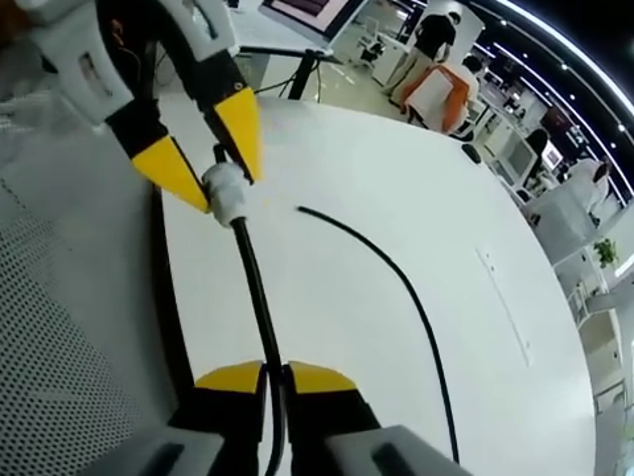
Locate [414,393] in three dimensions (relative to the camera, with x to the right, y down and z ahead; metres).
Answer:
(0.124, 0.185, 0.287)

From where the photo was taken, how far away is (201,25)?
0.091 m

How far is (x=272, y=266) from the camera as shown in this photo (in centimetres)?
31.3

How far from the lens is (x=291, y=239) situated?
347 mm

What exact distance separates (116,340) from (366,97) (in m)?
3.812

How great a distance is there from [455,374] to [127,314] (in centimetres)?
41.2

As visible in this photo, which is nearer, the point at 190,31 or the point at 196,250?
the point at 190,31

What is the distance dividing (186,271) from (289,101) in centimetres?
48.2

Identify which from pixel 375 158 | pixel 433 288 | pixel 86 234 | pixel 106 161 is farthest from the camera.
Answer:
pixel 375 158

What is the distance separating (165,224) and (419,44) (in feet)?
13.069

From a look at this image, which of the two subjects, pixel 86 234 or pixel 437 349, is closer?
pixel 86 234

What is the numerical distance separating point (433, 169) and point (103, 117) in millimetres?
734

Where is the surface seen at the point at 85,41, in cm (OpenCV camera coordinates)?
(-8.9, -8.2, 6.1)

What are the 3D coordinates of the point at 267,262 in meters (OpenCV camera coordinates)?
(-0.056, 0.028, 0.313)

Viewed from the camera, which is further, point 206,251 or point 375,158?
point 375,158

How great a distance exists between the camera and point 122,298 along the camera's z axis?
0.715 ft

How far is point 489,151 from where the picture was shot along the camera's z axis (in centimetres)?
400.0

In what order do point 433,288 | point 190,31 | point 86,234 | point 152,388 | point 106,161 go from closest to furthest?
point 190,31
point 152,388
point 86,234
point 106,161
point 433,288

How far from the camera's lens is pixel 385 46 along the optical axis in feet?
11.996

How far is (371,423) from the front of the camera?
0.066 meters

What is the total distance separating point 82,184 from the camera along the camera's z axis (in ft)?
0.838

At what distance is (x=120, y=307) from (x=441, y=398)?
39.1 cm

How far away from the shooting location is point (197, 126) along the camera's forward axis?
0.408 meters
